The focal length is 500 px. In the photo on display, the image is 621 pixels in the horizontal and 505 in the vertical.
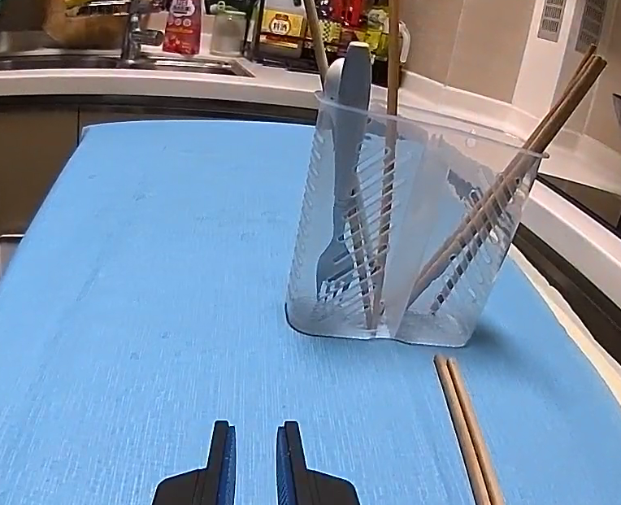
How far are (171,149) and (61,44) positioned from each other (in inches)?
34.92

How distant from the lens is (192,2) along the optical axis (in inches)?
49.18

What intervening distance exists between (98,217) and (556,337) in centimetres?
42.6

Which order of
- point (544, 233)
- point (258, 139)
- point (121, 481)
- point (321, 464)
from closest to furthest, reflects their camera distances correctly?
point (121, 481), point (321, 464), point (544, 233), point (258, 139)

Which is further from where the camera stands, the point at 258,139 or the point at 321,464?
the point at 258,139

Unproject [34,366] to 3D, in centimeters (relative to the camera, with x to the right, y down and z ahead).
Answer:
(-15.8, 6.3, 25.1)

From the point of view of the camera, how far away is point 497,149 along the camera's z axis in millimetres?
292

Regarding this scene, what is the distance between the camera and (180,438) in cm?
23.2

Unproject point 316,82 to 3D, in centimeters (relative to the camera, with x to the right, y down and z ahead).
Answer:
(2.0, -39.8, 112.4)

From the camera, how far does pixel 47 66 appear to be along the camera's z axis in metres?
1.10

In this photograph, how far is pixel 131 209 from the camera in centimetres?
45.7

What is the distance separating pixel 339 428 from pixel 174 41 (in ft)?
4.25

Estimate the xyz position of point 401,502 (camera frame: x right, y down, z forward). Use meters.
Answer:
(0.048, 0.121, 0.223)

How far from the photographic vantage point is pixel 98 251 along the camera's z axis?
37.6cm

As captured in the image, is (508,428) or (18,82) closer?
(508,428)

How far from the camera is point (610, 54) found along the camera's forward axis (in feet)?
3.39

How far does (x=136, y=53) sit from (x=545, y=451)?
1313 millimetres

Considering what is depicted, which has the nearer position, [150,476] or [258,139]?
[150,476]

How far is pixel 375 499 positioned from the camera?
221 millimetres

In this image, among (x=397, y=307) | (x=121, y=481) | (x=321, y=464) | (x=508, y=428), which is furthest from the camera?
(x=397, y=307)

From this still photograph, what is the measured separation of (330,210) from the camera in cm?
30.4

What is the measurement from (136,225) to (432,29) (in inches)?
41.72

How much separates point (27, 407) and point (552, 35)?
129.3cm
